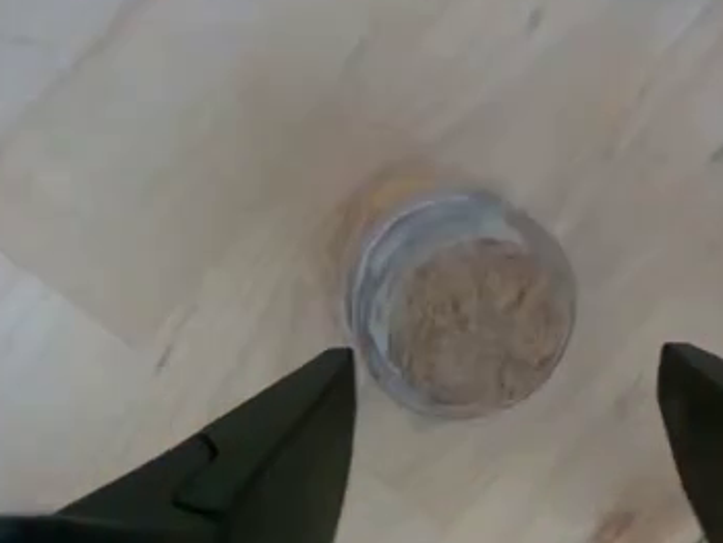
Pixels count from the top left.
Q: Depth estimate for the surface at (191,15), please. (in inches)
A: 6 inches
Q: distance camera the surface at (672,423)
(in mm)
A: 97 millimetres
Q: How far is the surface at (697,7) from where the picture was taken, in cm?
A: 15 centimetres
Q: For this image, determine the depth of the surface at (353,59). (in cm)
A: 15 centimetres
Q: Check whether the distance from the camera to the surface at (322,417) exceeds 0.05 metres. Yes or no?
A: yes
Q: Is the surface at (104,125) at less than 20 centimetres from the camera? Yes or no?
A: yes
